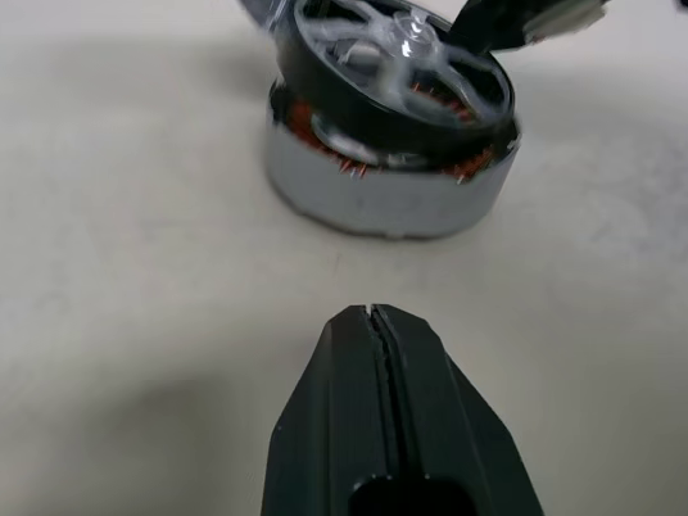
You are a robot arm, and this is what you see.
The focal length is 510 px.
The surface at (565, 253) and the surface at (435, 357) are 13 cm apart.
As far as I can tell, the surface at (565, 253) is 18 cm from the camera.
Between the surface at (313, 157) and the surface at (680, 179), the one lying at greater depth is the surface at (680, 179).
Measured from the camera, the surface at (580, 247) is 19 cm away.
The distance from the camera to the surface at (457, 213) is 17 cm.
The distance between the camera and the surface at (435, 357) comes out to 7 cm.
The direct distance between the surface at (580, 247) and the surface at (313, 157) works out to 10 cm.
